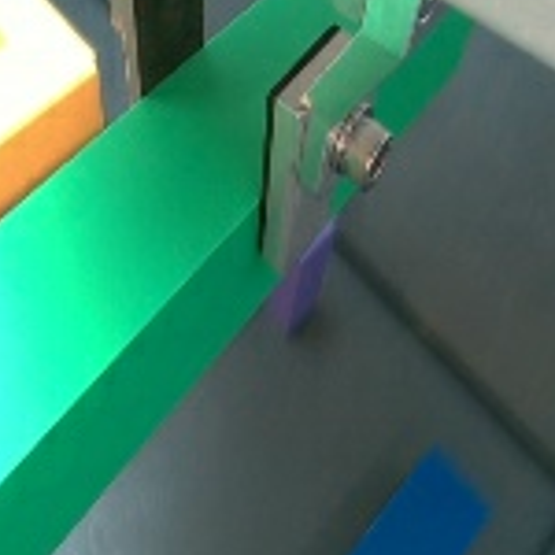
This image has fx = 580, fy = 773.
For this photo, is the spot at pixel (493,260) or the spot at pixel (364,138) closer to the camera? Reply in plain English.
The spot at pixel (364,138) sits closer.
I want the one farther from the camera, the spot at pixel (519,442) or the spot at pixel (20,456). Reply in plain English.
The spot at pixel (519,442), by depth.
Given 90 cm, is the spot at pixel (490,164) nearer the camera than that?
Yes
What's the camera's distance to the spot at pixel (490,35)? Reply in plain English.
Depth: 36.8 cm.
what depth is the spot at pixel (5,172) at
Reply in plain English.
Somewhere near 37.2 cm.
